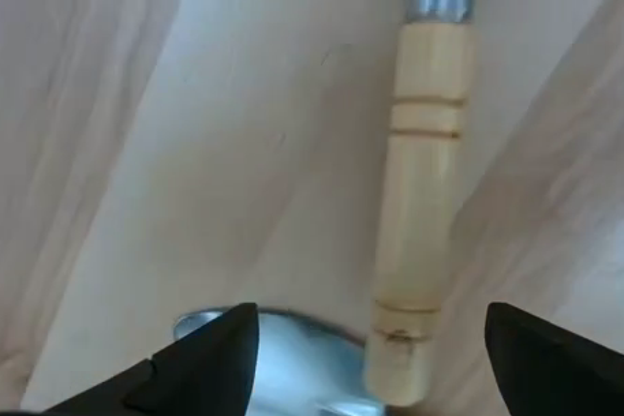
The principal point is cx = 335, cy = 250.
### Compute the position of the wooden handle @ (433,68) relative to the camera in inches. Axis convention: x right, y down, z forward.
[1.0, -1.9, 4.6]

### Determine where the silver blade lies with respect to the gripper's fingertips, reporting x, y, z in inches with camera axes x right, y down, z forward.
[-0.7, 1.5, 1.9]

